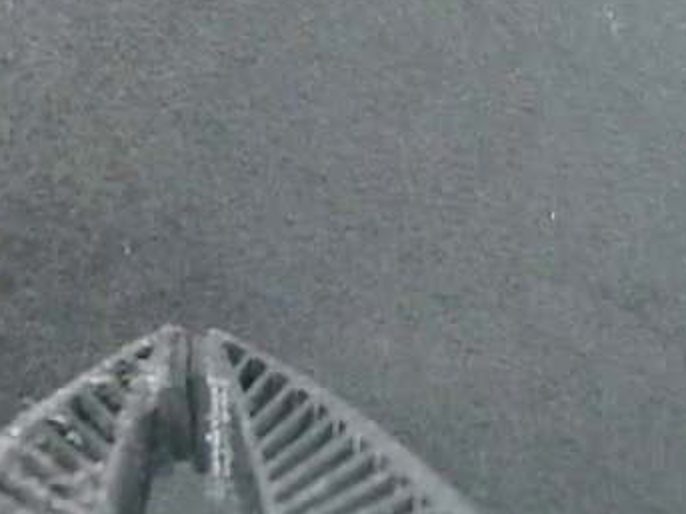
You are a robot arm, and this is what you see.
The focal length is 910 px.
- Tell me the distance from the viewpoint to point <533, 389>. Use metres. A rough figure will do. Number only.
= 0.20
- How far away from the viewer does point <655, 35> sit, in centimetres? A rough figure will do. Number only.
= 27
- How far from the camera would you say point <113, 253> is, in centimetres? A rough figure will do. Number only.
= 19
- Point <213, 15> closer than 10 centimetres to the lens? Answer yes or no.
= no
